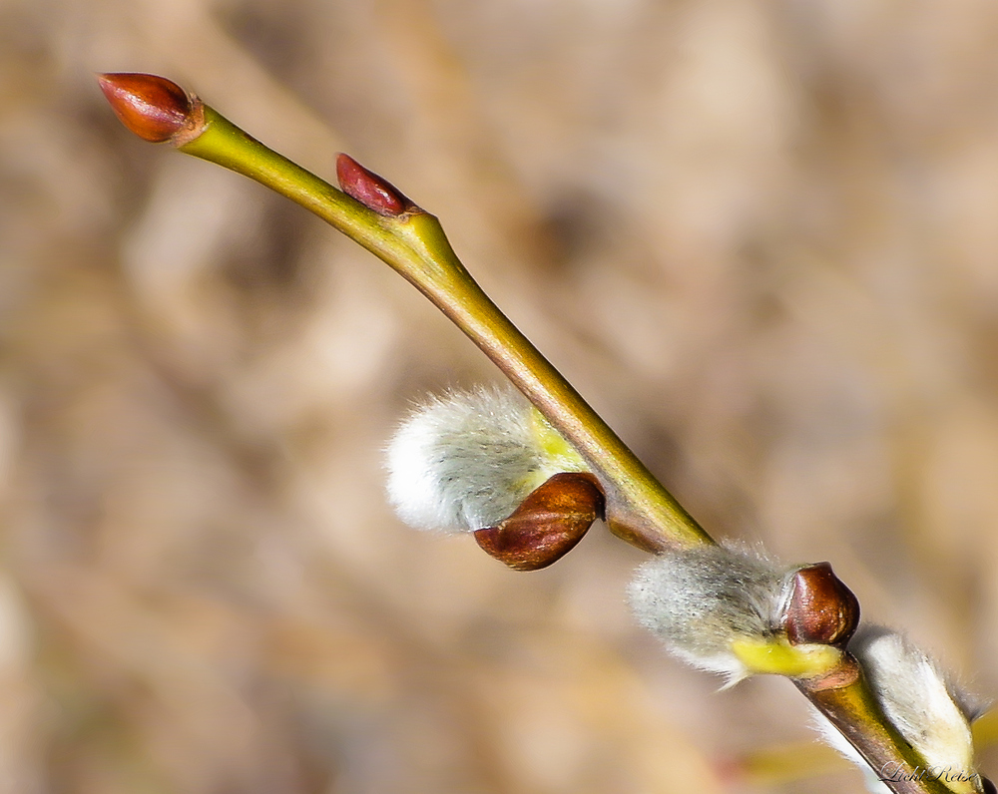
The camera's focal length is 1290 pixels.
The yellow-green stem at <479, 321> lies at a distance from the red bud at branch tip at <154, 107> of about 23 mm.
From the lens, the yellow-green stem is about 80 mm away.
